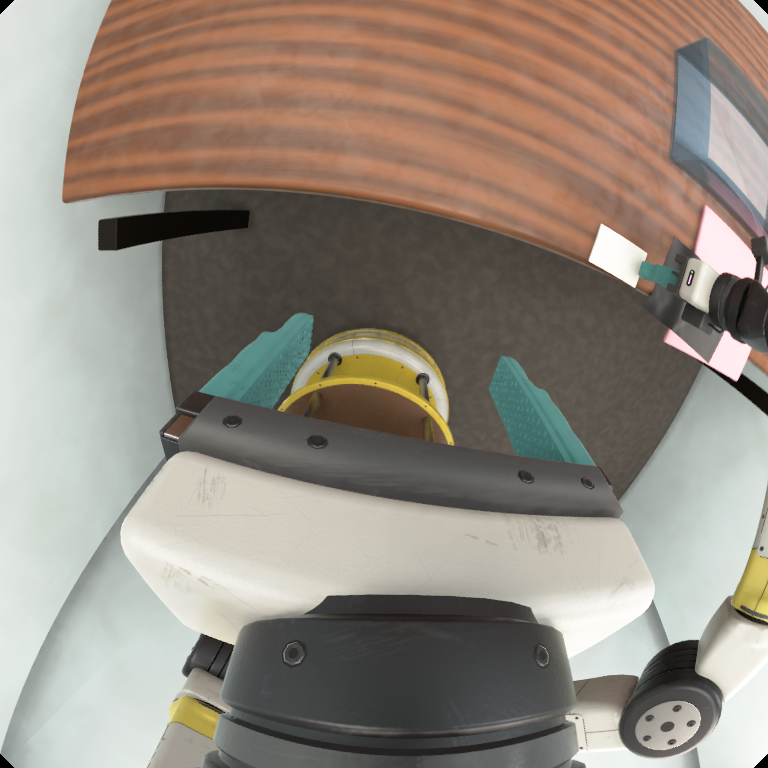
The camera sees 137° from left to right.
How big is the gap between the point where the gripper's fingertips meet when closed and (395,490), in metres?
0.13

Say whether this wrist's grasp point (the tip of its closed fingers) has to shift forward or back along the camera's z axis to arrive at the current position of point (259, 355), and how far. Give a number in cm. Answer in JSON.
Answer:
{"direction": "back", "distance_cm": 6.4}

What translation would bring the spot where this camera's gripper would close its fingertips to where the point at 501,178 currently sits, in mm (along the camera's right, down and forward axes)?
(135, -239, 142)

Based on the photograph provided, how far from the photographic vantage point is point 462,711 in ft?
0.07

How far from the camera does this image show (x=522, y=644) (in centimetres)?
2.9

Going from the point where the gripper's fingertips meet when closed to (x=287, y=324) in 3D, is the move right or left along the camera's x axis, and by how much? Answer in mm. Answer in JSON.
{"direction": "left", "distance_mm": 61}

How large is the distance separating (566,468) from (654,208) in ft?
1.67

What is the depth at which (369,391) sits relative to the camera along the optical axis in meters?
0.83

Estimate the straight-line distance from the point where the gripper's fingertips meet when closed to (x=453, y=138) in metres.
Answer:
0.32

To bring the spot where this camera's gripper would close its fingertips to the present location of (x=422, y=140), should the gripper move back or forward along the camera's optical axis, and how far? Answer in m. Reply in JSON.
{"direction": "forward", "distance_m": 0.128}

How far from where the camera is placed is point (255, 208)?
100.1cm

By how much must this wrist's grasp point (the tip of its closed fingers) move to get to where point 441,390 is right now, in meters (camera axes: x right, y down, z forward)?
(0.187, 0.040, 0.916)

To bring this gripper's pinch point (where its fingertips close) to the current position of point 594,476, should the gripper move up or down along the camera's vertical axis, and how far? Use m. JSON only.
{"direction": "down", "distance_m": 0.044}

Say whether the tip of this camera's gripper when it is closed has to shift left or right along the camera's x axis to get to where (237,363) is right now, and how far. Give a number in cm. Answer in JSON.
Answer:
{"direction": "left", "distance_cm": 6.8}

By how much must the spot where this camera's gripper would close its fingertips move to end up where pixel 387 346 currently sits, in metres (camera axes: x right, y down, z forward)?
(-0.001, -0.104, 0.852)

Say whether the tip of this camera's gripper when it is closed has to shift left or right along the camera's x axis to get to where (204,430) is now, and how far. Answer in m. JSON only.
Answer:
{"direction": "left", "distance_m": 0.052}

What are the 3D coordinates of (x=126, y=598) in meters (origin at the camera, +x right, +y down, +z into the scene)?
(-1.036, 0.863, 0.787)

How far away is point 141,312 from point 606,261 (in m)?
1.50

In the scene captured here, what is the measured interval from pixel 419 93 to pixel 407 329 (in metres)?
0.93

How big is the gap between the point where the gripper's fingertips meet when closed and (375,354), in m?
0.86
